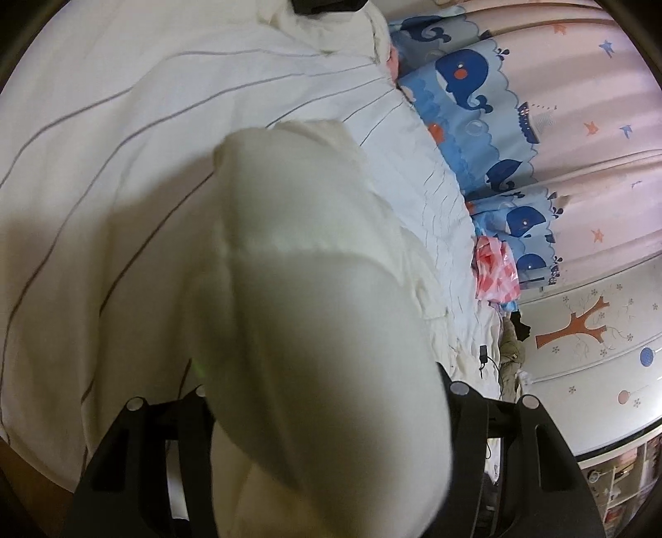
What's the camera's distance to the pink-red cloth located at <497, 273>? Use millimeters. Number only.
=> 853
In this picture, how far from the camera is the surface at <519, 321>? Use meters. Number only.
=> 1.471
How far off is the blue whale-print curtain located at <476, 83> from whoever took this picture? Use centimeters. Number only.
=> 65.6
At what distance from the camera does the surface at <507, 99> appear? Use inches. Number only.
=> 25.8
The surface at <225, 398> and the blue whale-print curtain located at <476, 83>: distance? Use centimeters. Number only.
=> 115.1
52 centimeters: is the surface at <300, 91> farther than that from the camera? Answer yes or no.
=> no
